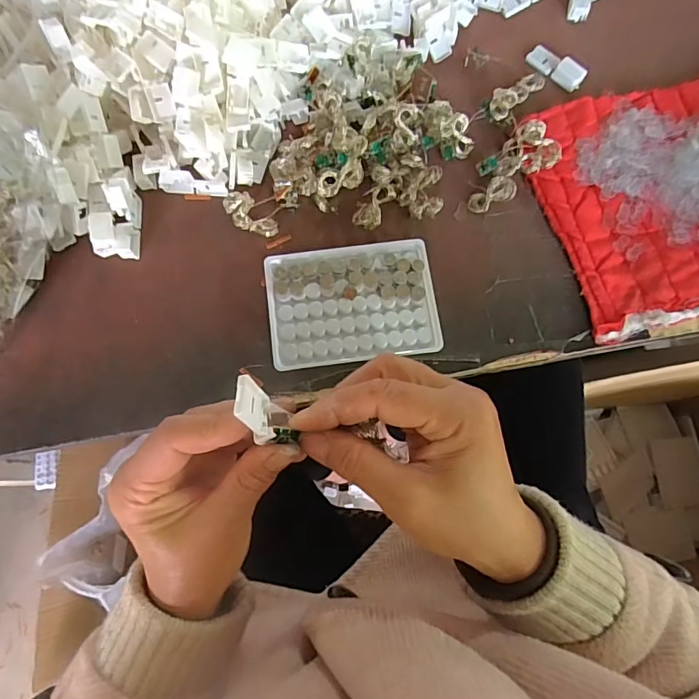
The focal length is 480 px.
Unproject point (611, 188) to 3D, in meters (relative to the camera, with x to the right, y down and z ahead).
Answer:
(0.226, -0.138, 0.413)

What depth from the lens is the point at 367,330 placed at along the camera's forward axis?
37.4 cm

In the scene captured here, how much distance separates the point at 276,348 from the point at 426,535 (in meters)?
0.198

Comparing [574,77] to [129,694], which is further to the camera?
[574,77]

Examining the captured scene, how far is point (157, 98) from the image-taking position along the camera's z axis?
1.274ft

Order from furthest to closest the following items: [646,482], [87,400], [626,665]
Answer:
[646,482], [87,400], [626,665]

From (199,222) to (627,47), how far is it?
0.435 metres

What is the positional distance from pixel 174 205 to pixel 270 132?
10.6 cm

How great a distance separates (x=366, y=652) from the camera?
0.769 ft

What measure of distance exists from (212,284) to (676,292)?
1.240ft

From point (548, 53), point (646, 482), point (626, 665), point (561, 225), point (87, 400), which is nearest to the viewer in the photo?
point (626, 665)

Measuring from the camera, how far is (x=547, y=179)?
41.4 cm

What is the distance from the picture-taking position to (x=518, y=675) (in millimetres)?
223

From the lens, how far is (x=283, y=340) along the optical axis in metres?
0.370

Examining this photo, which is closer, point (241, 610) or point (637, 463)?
point (241, 610)

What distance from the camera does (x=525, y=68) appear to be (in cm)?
44.9

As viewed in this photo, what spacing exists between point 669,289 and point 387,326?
234 mm

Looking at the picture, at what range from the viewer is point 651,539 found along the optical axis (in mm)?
926

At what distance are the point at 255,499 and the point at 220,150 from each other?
28.6cm

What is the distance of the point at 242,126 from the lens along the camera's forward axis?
38.7 centimetres

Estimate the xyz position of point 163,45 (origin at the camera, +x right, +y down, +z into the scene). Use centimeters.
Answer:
(-14.6, -23.9, 37.7)

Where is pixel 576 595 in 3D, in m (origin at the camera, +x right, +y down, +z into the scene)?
(0.112, 0.121, 0.236)
